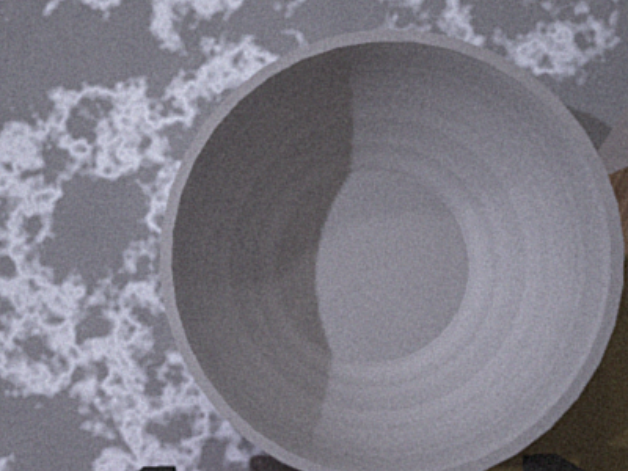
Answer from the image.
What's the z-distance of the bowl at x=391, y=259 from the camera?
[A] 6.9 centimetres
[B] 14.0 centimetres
[B] 14.0 centimetres
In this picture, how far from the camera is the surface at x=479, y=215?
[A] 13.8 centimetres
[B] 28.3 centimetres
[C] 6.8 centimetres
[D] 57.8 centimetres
[A] 13.8 centimetres
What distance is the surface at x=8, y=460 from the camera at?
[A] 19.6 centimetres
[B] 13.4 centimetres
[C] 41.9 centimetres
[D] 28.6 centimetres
[B] 13.4 centimetres
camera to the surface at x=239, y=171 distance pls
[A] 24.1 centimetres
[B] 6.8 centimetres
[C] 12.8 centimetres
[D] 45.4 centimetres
[C] 12.8 centimetres
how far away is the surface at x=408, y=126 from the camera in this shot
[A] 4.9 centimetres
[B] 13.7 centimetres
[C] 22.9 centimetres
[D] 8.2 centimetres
[B] 13.7 centimetres
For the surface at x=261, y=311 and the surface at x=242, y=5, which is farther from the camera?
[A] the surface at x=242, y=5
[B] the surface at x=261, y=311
[A] the surface at x=242, y=5
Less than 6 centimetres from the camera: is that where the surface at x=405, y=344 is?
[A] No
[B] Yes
[A] No
